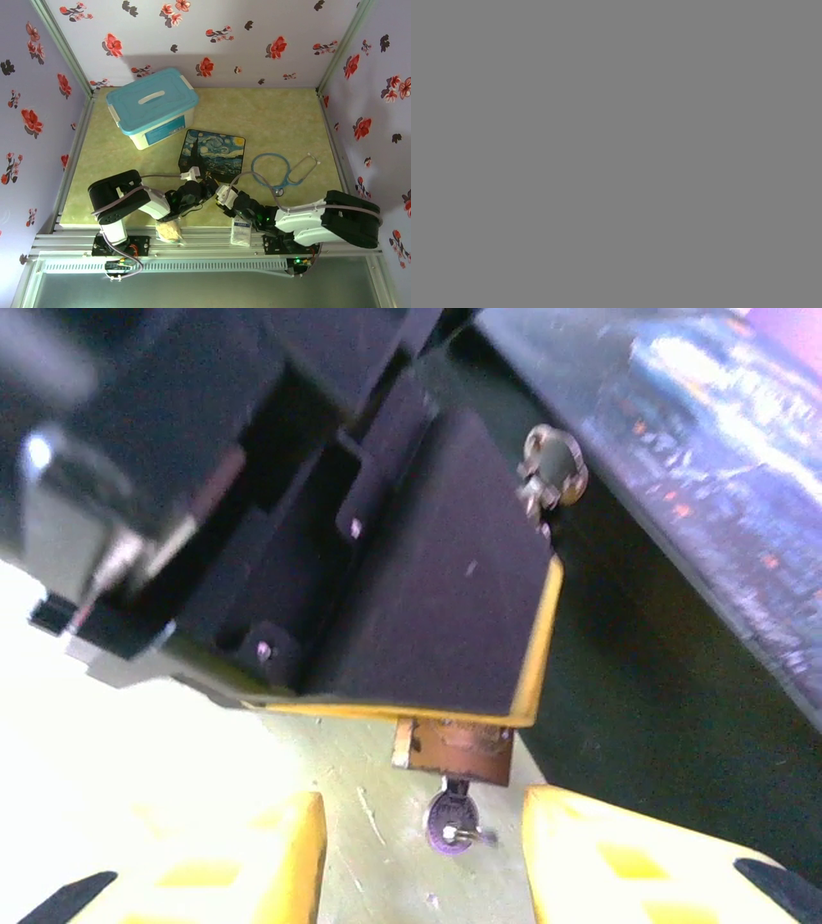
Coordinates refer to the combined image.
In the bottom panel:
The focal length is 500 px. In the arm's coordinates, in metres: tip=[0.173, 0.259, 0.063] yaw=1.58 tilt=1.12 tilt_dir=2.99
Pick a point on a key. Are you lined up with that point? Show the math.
Key: pixel (449, 825)
Where the gripper would land if it went straight down: (367, 869)
Offset right in the image ≈ 0.013 m
Offset up in the image ≈ 0.004 m
Image right, in the arm's axes = (cos(yaw), sin(yaw)) = (cos(1.58), sin(1.58)) = (-0.009, 1.000)
Image up, in the arm's axes = (-sin(yaw), cos(yaw)) = (-1.000, -0.009)
Move = offset right × image right + offset up × image up = 0.013 × (-0.009, 1.000) + 0.004 × (-1.000, -0.009) = (-0.004, 0.013) m
Target = tip + move = (0.173, 0.259) + (-0.004, 0.013) = (0.169, 0.272) m
Distance to move = √((-0.004)² + 0.013²) = 0.014 m
Lined up (within 0.02 m)? 0.014 < 0.02, so yes
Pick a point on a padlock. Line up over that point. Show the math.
Padlock: pixel (452, 748)
Where the gripper would land if it went straight down: (367, 869)
Offset right in the image ≈ 0.009 m
Offset up in the image ≈ 0.016 m
Image right, in the arm's axes = (cos(yaw), sin(yaw)) = (cos(1.58), sin(1.58)) = (-0.009, 1.000)
Image up, in the arm's axes = (-sin(yaw), cos(yaw)) = (-1.000, -0.009)
Move = offset right × image right + offset up × image up = 0.009 × (-0.009, 1.000) + 0.016 × (-1.000, -0.009) = (-0.016, 0.009) m
Target = tip + move = (0.173, 0.259) + (-0.016, 0.009) = (0.157, 0.268) m
Distance to move = √((-0.016)² + 0.009²) = 0.018 m
Lined up to begin with (within 0.02 m)? 0.018 < 0.02, so yes
